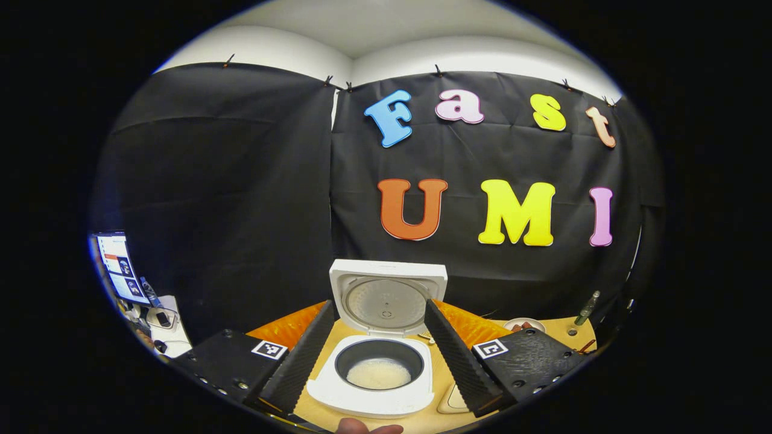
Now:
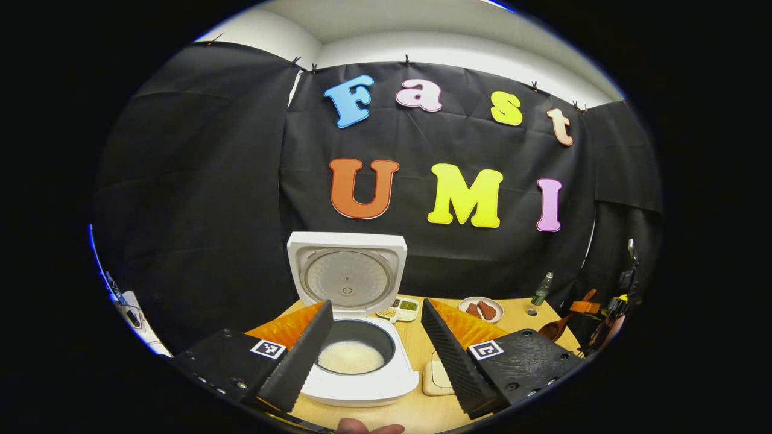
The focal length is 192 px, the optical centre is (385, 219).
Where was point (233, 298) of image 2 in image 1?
[280, 309]
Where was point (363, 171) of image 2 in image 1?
[411, 191]
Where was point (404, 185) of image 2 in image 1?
[453, 205]
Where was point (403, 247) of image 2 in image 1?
[442, 276]
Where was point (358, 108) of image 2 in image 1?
[400, 126]
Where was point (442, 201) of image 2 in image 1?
[494, 219]
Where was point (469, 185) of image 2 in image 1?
[521, 201]
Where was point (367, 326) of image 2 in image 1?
[400, 346]
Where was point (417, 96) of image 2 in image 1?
[457, 108]
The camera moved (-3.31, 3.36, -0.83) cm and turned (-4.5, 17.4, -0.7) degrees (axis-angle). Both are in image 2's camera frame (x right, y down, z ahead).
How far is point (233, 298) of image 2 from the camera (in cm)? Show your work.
Same point in image 1: (280, 309)
Lens distortion: too large to triangulate
Estimated depth: about 59.7 cm
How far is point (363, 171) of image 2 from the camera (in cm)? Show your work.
Same point in image 1: (411, 191)
Lens distortion: too large to triangulate
Estimated depth: about 82.4 cm
